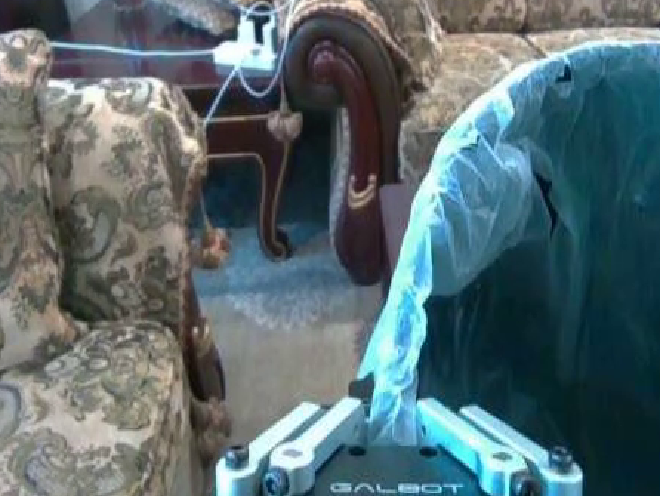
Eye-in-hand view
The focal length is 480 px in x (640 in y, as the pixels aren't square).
Operator: How much distance separates the camera from the point at (178, 37)?
Robot: 1.60 metres.
Operator: How far away from the viewer does the point at (206, 54) sit?
Robot: 1.48 metres.
Operator: Does the point at (440, 65) appear deeper in the image than the point at (191, 473)? Answer yes or no.
Robot: Yes.
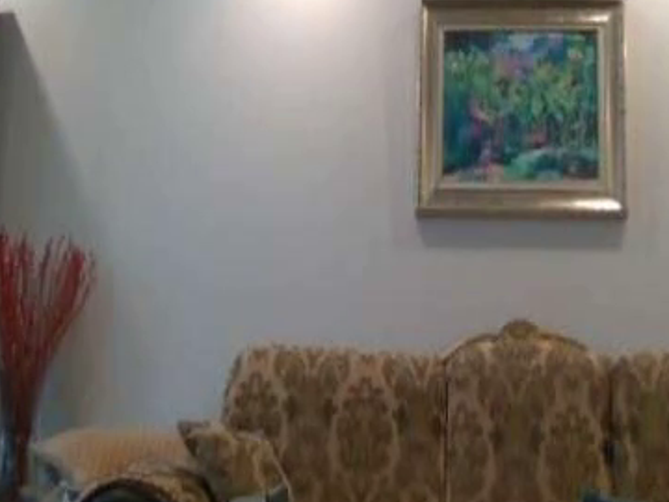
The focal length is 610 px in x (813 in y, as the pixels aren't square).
Operator: How much distance separates the camera from the point at (478, 12)?
Robot: 2.35 metres.
Operator: How far away from the viewer does the point at (420, 62) sit?
Robot: 2.36 metres.
Operator: Does the point at (647, 28) appear deeper in the image than the point at (4, 28)? Answer yes or no.
Robot: No.
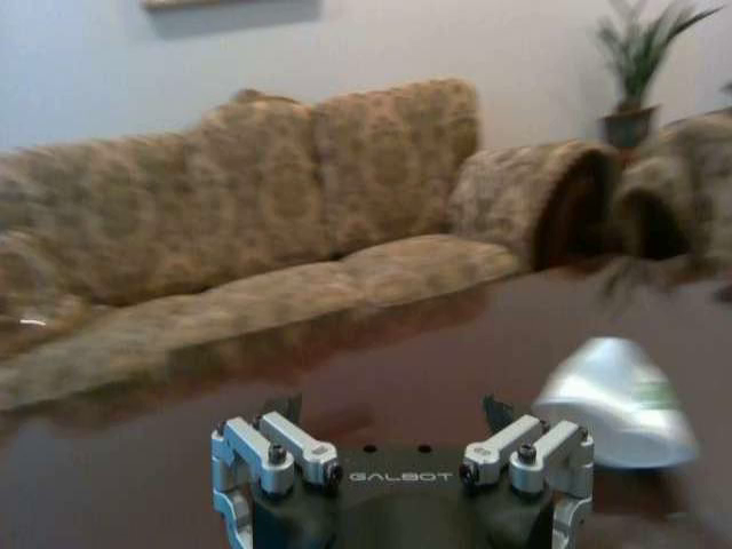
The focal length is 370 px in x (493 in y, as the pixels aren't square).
Operator: How much distance separates the camera from the point at (436, 121)?
Robot: 1.63 metres.
Operator: How far away from the viewer does the point at (472, 278) sit?
Robot: 1.07 metres.
Operator: Does the point at (482, 239) appear deeper in the image than the point at (137, 41)? Answer yes or no.
Robot: No.
